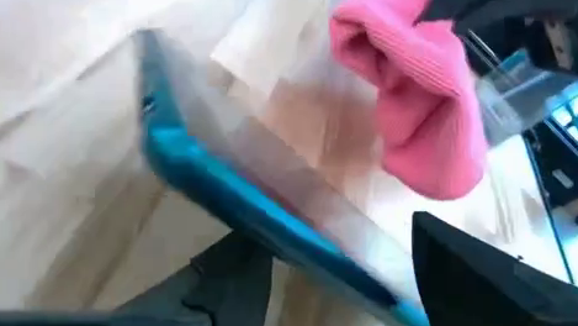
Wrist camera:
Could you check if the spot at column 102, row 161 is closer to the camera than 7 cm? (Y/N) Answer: N.
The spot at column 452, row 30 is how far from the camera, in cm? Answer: 22.1 cm.
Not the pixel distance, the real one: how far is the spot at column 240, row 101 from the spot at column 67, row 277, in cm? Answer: 13.7 cm.
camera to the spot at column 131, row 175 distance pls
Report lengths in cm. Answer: 17.7 cm.
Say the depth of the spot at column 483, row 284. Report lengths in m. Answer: 0.068 m.
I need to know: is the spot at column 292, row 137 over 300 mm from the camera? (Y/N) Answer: N.
